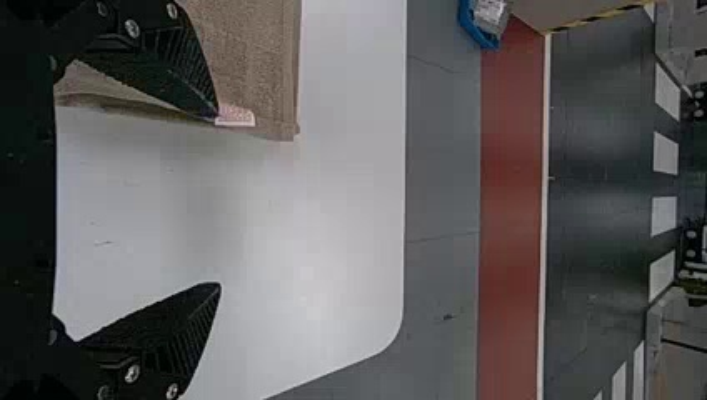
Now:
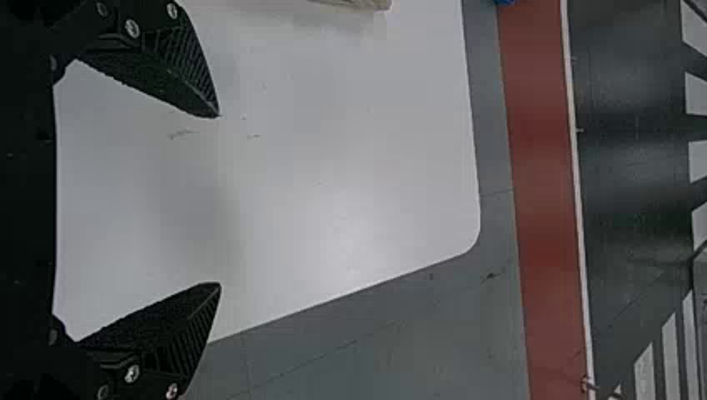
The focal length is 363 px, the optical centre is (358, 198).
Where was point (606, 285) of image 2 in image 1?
[562, 332]
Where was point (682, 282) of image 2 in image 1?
[635, 332]
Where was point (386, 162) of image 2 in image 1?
[290, 257]
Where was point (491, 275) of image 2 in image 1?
[448, 317]
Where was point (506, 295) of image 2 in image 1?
[461, 338]
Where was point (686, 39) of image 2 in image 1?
[657, 100]
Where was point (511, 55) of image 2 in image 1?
[491, 99]
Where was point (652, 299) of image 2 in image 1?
[606, 347]
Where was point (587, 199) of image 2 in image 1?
[552, 245]
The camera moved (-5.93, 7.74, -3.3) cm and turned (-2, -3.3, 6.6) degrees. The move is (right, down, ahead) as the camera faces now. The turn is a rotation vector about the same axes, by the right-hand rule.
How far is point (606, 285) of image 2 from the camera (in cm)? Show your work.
In image 1: (562, 332)
Lens distortion: small
Without the rotation = (562, 332) rotated by (2, 3.3, -6.6) degrees = (602, 296)
Shift in y = 296 − 285 = 11 px
Pixels from centre = 296 − 198 = 98 px
Depth = (focal length × move down − pixels from centre × move ahead) / shift = (363 × 7.74 − 98 × (-3.3)) / 11 = (2809.62 − (-323.4)) / 11 = 3133.02 / 11 = 284.8 cm
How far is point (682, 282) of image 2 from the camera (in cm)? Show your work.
In image 1: (635, 332)
Lens distortion: small
Without the rotation = (635, 332) rotated by (2, 3.3, -6.6) degrees = (680, 289)
Shift in y = 289 − 282 = 7 px, too small to triangulate
Estimated depth ≈ 453.5 cm
